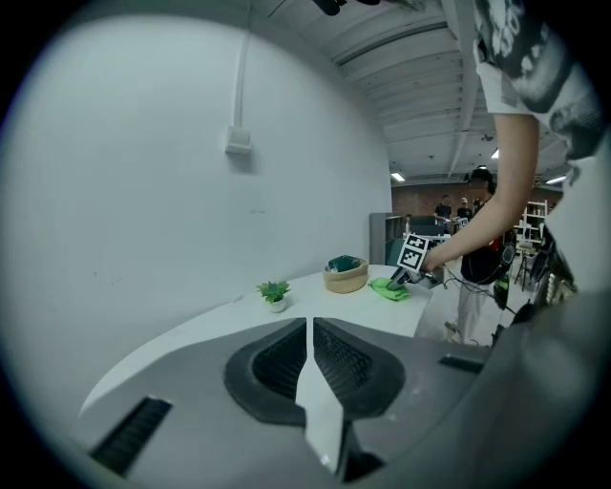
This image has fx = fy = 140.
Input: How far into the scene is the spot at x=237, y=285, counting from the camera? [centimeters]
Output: 50.8
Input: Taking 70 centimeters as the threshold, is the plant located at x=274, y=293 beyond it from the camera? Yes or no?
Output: no
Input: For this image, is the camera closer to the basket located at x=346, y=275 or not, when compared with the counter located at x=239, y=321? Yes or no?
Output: no
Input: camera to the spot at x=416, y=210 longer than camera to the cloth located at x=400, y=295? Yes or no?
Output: yes
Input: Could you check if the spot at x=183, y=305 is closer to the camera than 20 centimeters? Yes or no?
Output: no
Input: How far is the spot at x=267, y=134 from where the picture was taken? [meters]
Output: 0.531
